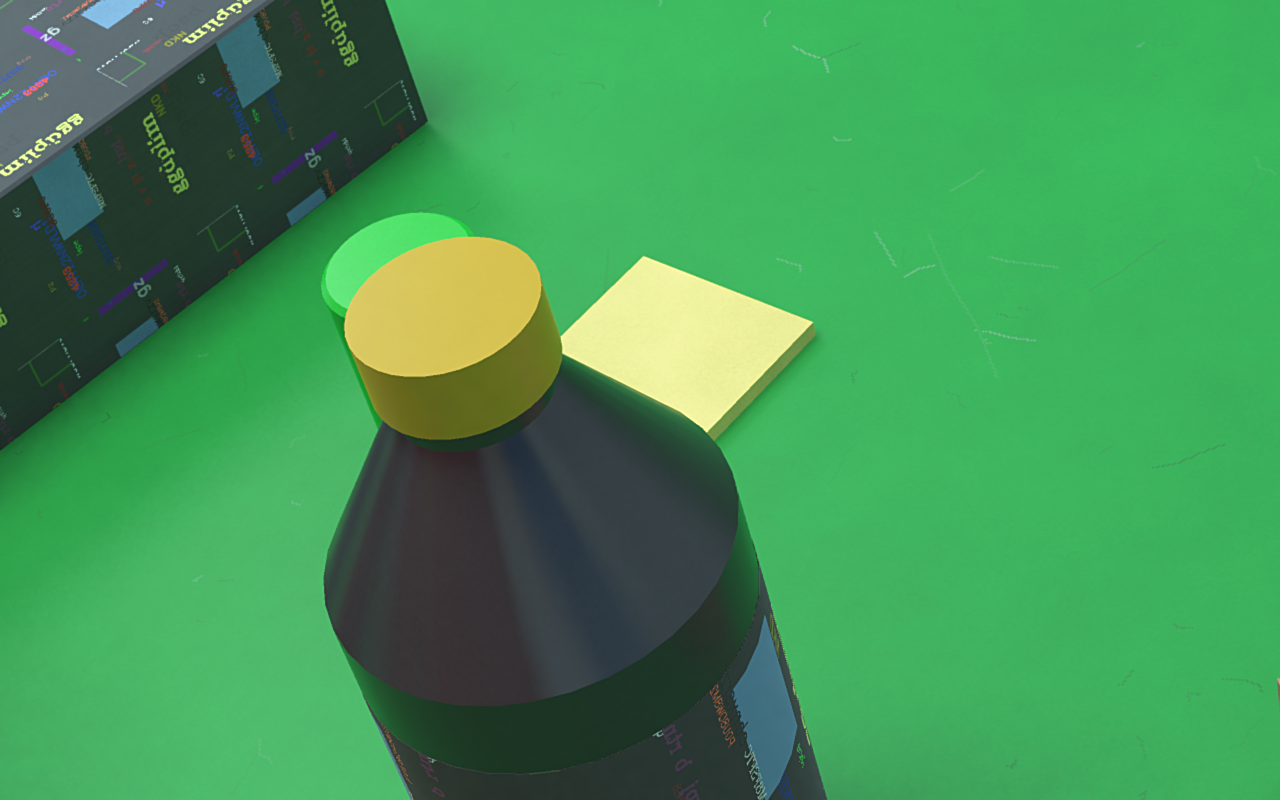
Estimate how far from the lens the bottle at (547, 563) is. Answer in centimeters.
Roughly 40.2cm

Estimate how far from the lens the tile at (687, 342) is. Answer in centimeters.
Roughly 62.6cm

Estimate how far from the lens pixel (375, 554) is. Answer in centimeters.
Roughly 41.3cm

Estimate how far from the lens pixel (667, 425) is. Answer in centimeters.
Roughly 42.5cm

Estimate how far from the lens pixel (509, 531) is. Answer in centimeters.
Roughly 40.1cm

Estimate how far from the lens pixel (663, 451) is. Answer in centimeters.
Roughly 41.7cm

